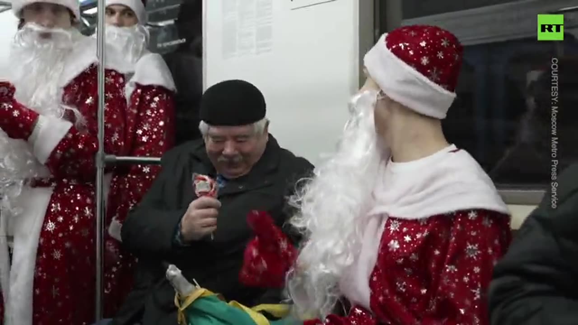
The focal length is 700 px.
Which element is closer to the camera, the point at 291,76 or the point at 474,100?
the point at 474,100

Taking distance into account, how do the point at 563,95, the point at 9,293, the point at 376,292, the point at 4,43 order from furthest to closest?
the point at 4,43 > the point at 9,293 > the point at 563,95 > the point at 376,292

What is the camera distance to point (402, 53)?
58.9 inches

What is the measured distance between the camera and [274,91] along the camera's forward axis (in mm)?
2523

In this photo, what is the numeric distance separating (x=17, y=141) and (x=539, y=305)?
1.87 metres

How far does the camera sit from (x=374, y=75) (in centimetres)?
155

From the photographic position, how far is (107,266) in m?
2.54

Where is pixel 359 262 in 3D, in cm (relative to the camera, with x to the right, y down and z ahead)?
(16, 22, 153)

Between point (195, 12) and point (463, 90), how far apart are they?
1285 millimetres

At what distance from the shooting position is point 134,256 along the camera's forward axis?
2.19 metres

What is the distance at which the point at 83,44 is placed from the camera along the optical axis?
2.38 meters

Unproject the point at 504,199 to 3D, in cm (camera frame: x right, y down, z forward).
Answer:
(59, 10, 190)

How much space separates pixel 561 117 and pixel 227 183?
0.91m

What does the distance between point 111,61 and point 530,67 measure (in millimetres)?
1451

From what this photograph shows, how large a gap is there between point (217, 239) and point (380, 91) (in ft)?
2.12

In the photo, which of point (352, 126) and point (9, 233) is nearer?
point (352, 126)

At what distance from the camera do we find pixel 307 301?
1.66 metres

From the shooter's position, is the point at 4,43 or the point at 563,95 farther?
the point at 4,43

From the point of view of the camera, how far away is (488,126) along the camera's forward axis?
1.98m

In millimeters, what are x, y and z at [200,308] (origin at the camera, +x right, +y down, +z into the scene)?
(-214, 353, 1688)

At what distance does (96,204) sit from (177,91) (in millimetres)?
707

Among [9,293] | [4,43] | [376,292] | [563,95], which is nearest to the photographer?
[376,292]

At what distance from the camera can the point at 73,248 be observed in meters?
2.29
